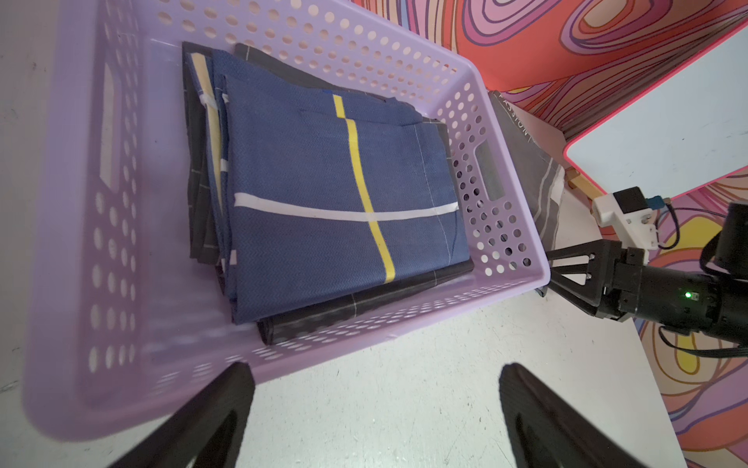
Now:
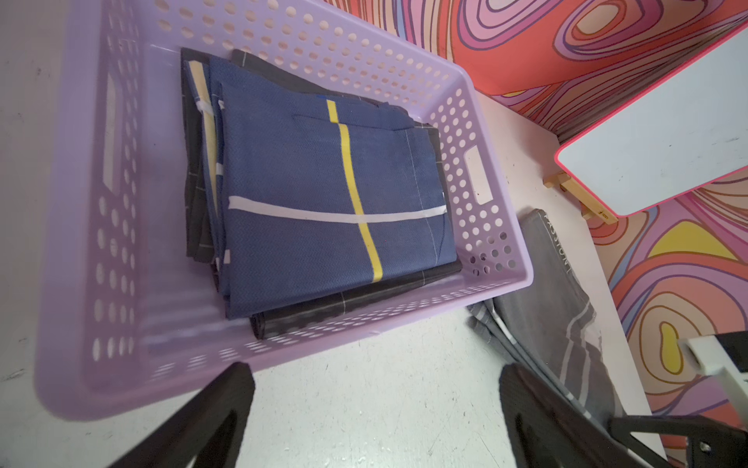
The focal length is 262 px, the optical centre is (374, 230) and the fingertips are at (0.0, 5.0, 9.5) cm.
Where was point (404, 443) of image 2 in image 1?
[420, 451]
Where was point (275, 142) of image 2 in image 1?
[282, 137]
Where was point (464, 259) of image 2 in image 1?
[476, 258]
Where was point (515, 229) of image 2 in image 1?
[530, 226]
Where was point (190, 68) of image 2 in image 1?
[192, 60]
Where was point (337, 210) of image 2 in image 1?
[346, 208]
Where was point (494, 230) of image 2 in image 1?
[507, 228]
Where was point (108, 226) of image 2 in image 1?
[106, 226]
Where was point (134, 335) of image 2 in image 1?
[135, 343]
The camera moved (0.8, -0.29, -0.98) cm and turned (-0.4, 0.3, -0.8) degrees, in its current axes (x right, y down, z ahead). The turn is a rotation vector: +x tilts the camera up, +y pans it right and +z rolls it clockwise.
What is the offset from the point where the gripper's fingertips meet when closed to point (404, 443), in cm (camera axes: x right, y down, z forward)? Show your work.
Match in image 1: (420, 451)
Lens distortion: small
Without the rotation = (420, 451) rotated by (0.4, -0.3, 0.8) degrees = (415, 448)
Shift in x = 415 − 404 = 11 px
Pixels from centre = 415 − 374 = 41 px
Depth = (focal length × move right − pixels from centre × move ahead) / shift = (262 × 0.8 − 41 × (-0.98)) / 11 = (209.6 − (-40.18)) / 11 = 249.78 / 11 = 22.7 cm
Right of the camera ≈ 2.6 cm
Down from the camera ≈ 17.3 cm
Offset = (right, down, depth) − fingertips = (2.6, 17.3, 22.7) − (0.0, 5.0, 9.5) = (2.6, 12.3, 13.2) cm
Between the fingers? no
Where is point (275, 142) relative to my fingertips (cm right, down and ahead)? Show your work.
Match in image 1: (282, 137)
Lens distortion: small
Without the rotation = (282, 137) rotated by (0.4, -0.3, 0.8) degrees = (282, 133)
Shift in y = 133 − 142 = -9 px, too small to triangulate
Depth by eye ≈ 20.2 cm
Right of the camera ≈ -7.6 cm
Down from the camera ≈ -6.4 cm
Offset = (right, down, depth) − fingertips = (-7.6, -6.4, 20.2) − (0.0, 5.0, 9.5) = (-7.6, -11.4, 10.7) cm
Between the fingers? no
